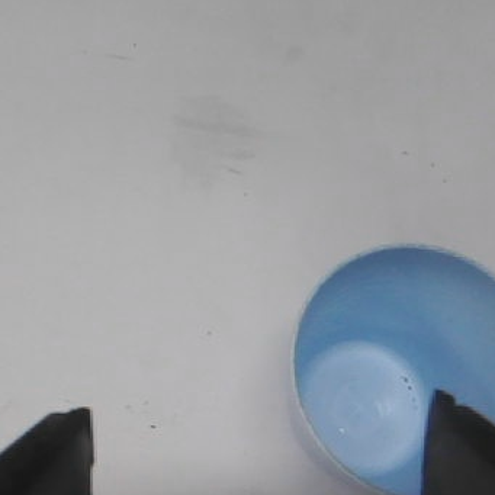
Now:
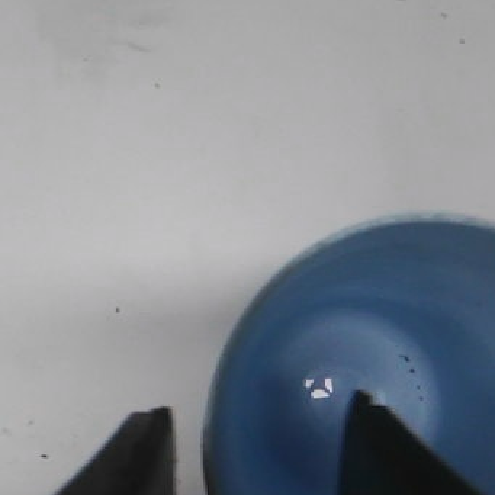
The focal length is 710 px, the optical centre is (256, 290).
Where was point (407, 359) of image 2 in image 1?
[406, 379]
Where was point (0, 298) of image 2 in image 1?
[133, 319]
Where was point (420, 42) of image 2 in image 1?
[417, 179]
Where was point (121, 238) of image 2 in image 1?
[215, 287]
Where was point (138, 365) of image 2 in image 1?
[221, 370]
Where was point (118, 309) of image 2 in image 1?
[210, 333]
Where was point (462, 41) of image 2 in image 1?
[445, 180]
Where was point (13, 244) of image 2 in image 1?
[145, 285]
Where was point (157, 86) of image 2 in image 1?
[245, 194]
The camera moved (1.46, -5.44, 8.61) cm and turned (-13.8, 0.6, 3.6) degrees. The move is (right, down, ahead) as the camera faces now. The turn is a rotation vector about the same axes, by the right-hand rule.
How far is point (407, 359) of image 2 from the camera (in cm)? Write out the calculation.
Same point in image 1: (406, 379)
Lens distortion: small
Corrected for the turn = (406, 379) rotated by (13.8, -0.6, -3.6) degrees = (398, 198)
Parallax in y = 198 − 359 = -161 px
Pixels from centre = 198 − 290 = -92 px
Depth = (focal length × move down − pixels from centre × move ahead) / parallax = (710 × (-5.44) − (-92) × 8.61) / (-161) = (-3862.4 − (-792.12)) / (-161) = -3070.28 / (-161) = 19.1 cm
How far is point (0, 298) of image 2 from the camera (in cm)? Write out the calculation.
Same point in image 1: (133, 319)
Lens distortion: small
Corrected for the turn = (133, 319) rotated by (13.8, -0.6, -3.6) degrees = (120, 154)
Parallax in y = 154 − 298 = -144 px
Pixels from centre = 154 − 290 = -136 px
Depth = (focal length × move down − pixels from centre × move ahead) / parallax = (710 × (-5.44) − (-136) × 8.61) / (-144) = (-3862.4 − (-1170.96)) / (-144) = -2691.44 / (-144) = 18.7 cm
